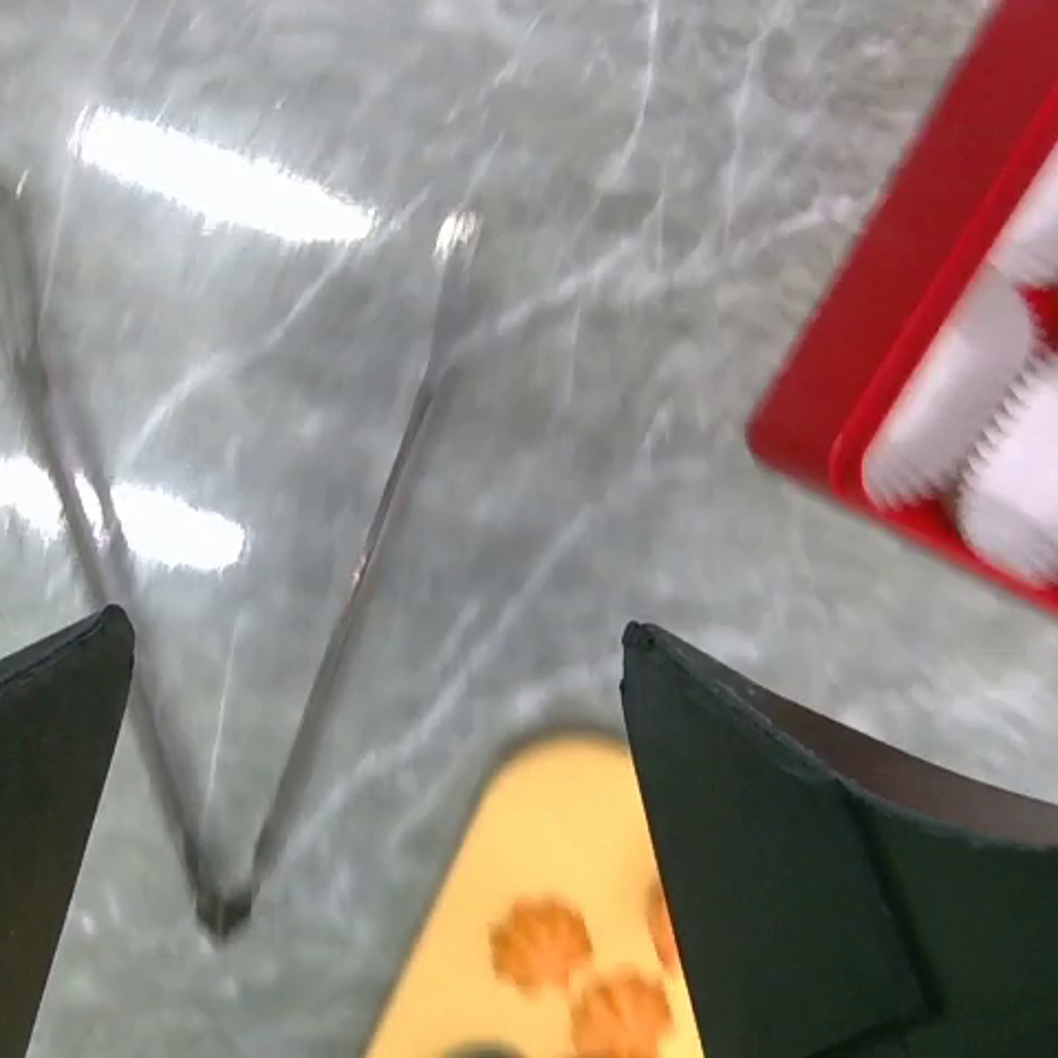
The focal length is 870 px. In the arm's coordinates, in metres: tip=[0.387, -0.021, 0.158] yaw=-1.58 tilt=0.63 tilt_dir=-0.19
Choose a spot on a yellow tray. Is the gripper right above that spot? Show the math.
Yellow tray: at (545, 957)
Spot straight below the gripper: (334, 471)
Gap right in the picture ~ 0.082 m
Gap up in the picture ~ -0.199 m
Picture right, in the arm's axes = (cos(yaw), sin(yaw)) = (cos(-1.58), sin(-1.58)) = (-0.009, -1.000)
Picture up, in the arm's axes = (-sin(yaw), cos(yaw)) = (1.000, -0.009)
Move = gap right * picture right + gap up * picture up = 0.082 * (-0.009, -1.000) + (-0.199) * (1.000, -0.009) = (-0.200, -0.080) m
Goal = tip + move = (0.387, -0.021) + (-0.200, -0.080) = (0.187, -0.101) m
Length of the move = sqrt((-0.200)**2 + (-0.080)**2) = 0.215 m
Lined up (within 0.02 m)? 0.215 >= 0.02, so no
